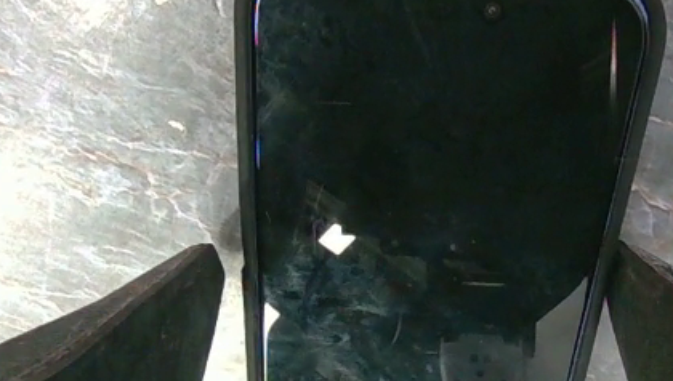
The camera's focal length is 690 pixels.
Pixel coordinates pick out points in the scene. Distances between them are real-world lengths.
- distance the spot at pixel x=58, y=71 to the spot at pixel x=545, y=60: 9.7 cm
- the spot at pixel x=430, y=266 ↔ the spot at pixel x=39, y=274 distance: 9.4 cm
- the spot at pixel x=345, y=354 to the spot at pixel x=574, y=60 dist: 8.3 cm
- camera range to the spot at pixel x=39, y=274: 17.3 cm
